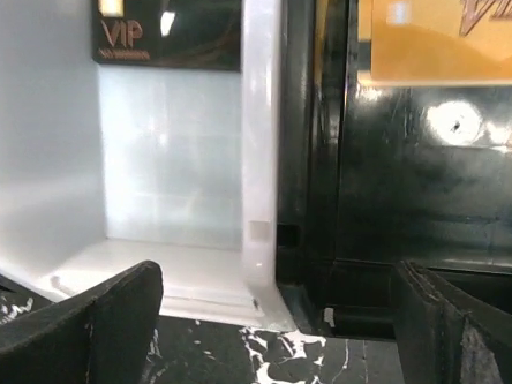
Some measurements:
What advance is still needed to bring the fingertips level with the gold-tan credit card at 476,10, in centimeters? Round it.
9

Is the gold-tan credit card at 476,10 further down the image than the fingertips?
no

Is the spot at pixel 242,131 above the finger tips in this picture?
yes

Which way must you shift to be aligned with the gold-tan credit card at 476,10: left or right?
right

